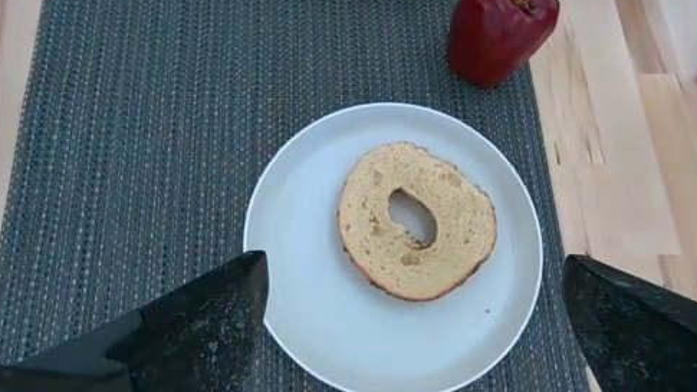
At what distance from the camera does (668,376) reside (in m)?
0.071

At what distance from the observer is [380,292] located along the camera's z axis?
298 millimetres

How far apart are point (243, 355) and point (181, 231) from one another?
9.05 inches

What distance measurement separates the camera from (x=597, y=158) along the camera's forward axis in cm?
34.5

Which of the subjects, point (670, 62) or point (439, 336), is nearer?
point (439, 336)

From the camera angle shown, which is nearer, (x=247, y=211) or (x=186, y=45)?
(x=247, y=211)

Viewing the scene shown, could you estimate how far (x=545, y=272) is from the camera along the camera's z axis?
0.314 m

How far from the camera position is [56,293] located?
0.949 ft

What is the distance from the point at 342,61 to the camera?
0.353 m

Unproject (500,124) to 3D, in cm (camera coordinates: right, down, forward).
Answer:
(11.6, -5.5, 34.7)

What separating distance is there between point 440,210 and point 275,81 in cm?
15.3

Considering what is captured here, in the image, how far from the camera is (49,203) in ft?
1.001

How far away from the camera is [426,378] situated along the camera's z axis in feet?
0.917

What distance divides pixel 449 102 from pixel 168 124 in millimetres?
203

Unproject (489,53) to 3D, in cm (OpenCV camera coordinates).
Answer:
(9.4, -9.5, 30.5)

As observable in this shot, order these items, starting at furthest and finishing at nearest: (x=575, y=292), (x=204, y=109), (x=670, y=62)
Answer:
1. (x=670, y=62)
2. (x=204, y=109)
3. (x=575, y=292)

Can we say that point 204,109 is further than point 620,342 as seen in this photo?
Yes

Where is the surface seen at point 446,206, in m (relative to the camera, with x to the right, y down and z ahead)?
(0.064, 0.007, 0.301)

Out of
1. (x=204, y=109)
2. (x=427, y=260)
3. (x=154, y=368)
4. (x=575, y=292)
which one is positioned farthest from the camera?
(x=204, y=109)

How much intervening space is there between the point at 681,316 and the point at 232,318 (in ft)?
0.248

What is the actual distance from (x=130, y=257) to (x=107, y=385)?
10.56 inches

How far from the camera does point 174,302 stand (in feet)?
0.257

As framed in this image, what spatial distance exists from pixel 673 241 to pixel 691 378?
32.3cm
